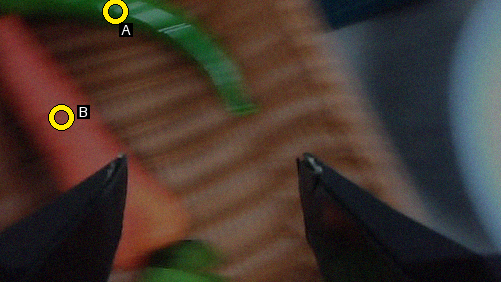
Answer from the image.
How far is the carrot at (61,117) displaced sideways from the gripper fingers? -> left 74 mm
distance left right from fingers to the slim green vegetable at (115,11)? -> left 54 mm
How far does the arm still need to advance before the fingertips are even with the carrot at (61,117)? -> roughly 86 mm
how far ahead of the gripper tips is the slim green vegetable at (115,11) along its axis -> roughly 133 mm
